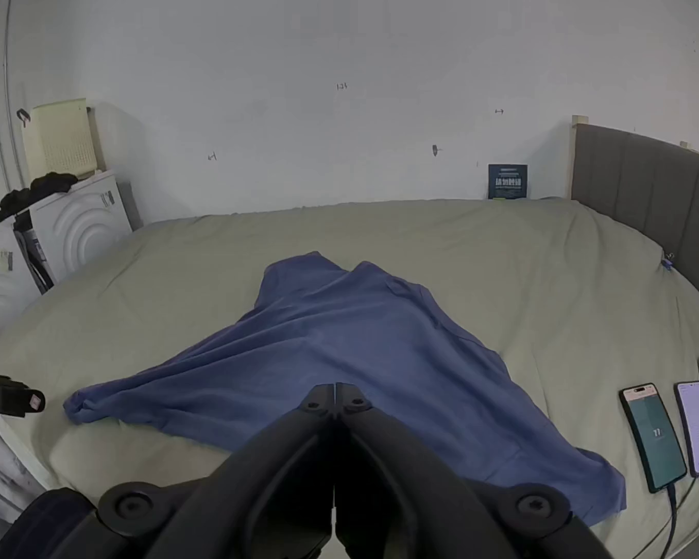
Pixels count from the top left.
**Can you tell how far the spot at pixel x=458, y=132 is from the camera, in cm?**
99.7 centimeters.

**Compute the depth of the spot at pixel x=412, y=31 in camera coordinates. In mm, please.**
Approximately 815 millimeters.

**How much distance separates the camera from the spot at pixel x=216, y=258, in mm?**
I'd estimate 787 millimeters.

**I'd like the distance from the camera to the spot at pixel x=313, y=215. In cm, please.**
Somewhere near 103.3 centimeters.

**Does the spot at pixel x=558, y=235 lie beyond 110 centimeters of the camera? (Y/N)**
N

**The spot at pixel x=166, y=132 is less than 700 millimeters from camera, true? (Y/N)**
N

